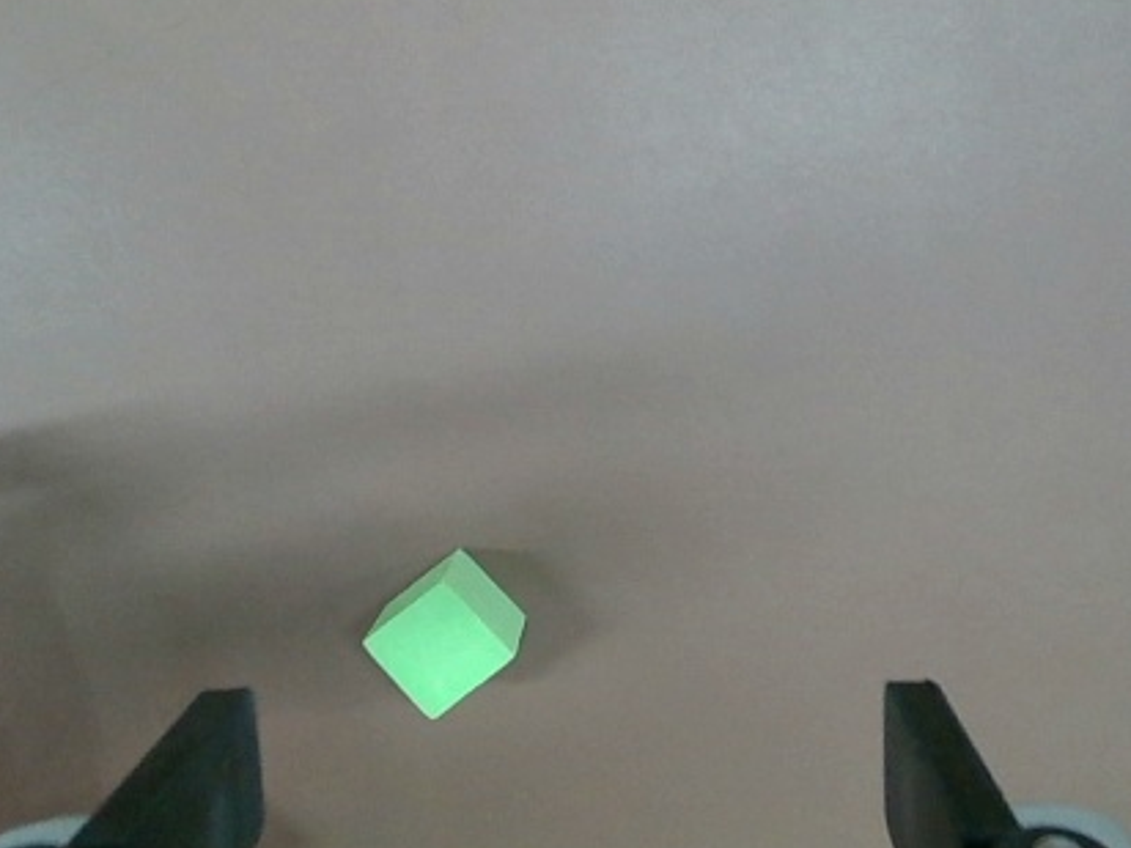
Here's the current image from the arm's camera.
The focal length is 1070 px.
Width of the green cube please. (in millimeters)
75 millimeters
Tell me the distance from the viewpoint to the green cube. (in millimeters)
579 millimeters
